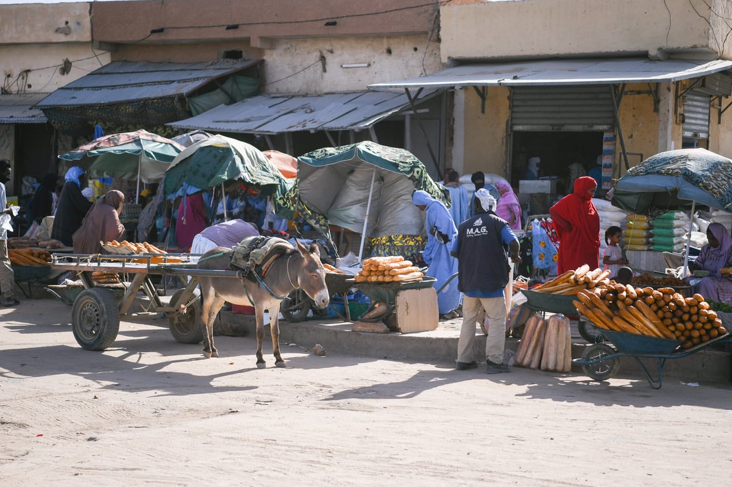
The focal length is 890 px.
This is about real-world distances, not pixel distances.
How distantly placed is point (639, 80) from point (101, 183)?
36.2 feet

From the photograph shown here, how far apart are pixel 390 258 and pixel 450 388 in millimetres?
2834

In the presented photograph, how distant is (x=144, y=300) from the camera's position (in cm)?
1356

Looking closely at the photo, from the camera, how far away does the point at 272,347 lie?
31.6ft

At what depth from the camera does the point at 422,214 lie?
530 inches

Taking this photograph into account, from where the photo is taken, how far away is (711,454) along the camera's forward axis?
5907 mm

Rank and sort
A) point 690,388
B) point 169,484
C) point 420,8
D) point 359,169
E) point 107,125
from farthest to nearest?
point 107,125 → point 420,8 → point 359,169 → point 690,388 → point 169,484

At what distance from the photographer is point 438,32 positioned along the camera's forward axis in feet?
57.9

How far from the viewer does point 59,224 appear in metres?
15.0

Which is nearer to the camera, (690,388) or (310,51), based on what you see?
(690,388)

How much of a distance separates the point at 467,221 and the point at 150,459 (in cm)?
461

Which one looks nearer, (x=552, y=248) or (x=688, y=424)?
(x=688, y=424)

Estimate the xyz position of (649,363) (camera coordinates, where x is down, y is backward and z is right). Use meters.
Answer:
(1.24, -9.12, 2.91)

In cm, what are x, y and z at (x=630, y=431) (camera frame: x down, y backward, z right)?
(138, -654, 195)

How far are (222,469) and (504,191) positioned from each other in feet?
32.7

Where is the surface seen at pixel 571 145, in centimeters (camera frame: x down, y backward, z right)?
(-203, -1832, 425)

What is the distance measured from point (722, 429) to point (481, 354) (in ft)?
11.5

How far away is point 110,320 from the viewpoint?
973cm

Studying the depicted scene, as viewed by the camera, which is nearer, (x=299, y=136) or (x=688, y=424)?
(x=688, y=424)

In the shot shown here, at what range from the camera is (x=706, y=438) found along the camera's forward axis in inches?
251

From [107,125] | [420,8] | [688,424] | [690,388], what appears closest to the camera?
[688,424]

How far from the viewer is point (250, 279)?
9141 millimetres

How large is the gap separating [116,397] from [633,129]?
427 inches
